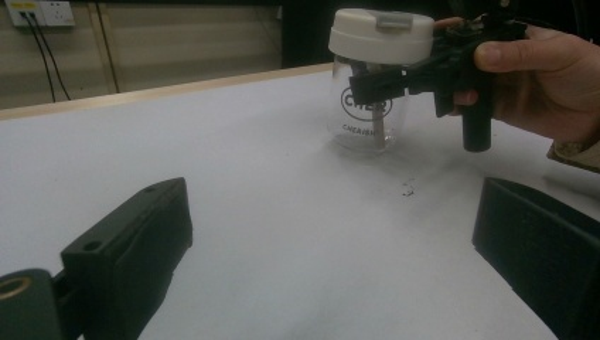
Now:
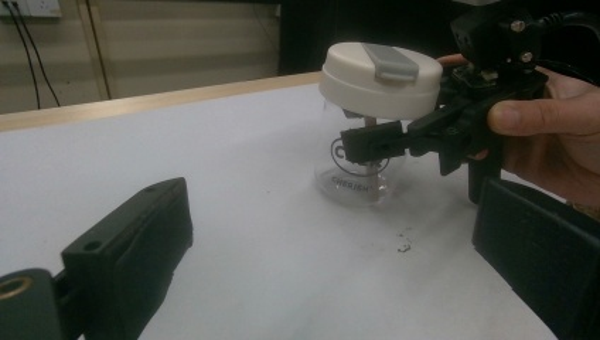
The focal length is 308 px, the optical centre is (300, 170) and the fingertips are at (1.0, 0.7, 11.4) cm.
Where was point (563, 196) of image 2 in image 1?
[542, 133]
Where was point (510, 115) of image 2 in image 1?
[492, 53]
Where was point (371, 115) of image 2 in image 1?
[374, 61]
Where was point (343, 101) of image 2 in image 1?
[350, 52]
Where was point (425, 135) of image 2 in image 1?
[420, 74]
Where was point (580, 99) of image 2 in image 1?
[552, 40]
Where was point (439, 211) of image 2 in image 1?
[439, 163]
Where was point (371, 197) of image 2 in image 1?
[378, 141]
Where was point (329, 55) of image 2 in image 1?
[336, 17]
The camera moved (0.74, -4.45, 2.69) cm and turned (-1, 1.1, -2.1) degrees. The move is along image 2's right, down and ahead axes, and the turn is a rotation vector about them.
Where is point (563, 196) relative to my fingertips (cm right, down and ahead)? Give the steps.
In image 1: (542, 133)
Lens distortion: small
Without the rotation = (542, 133) rotated by (1, -1.1, 2.1) degrees = (534, 137)
Disparity in y = 137 − 196 = -59 px
Pixels from centre = 137 − 170 = -33 px
Depth = (focal length × move down − pixels from centre × move ahead) ÷ disparity = (308 × (-4.45) − (-33) × 2.69) ÷ (-59) = (-1370.6 − (-88.77)) ÷ (-59) = -1281.83 ÷ (-59) = 21.7 cm
Right of the camera ≈ 18.8 cm
Down from the camera ≈ 1.8 cm
Offset = (right, down, depth) − fingertips = (18.8, 1.8, 21.7) − (1.0, 0.7, 11.4) = (17.8, 1.1, 10.3) cm
If I closed now, would that point be between the fingertips? no
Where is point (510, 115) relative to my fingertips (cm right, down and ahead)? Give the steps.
In image 1: (492, 53)
Lens distortion: small
Without the rotation = (492, 53) rotated by (1, -1.1, 2.1) degrees = (489, 55)
Disparity in y = 55 − 115 = -60 px
Pixels from centre = 55 − 170 = -115 px
Depth = (focal length × move down − pixels from centre × move ahead) ÷ disparity = (308 × (-4.45) − (-115) × 2.69) ÷ (-60) = (-1370.6 − (-309.35)) ÷ (-60) = -1061.25 ÷ (-60) = 17.7 cm
Right of the camera = (x − centre x) × depth ÷ focal length = (510 − 300) × 17.7 ÷ 308 = 12.1 cm
Down from the camera = (y − centre y) × depth ÷ focal length = (115 − 170) × 17.7 ÷ 308 = -3.2 cm
Offset = (right, down, depth) − fingertips = (12.1, -3.2, 17.7) − (1.0, 0.7, 11.4) = (11.1, -3.9, 6.3) cm
If I closed now, would that point be between the fingertips? no
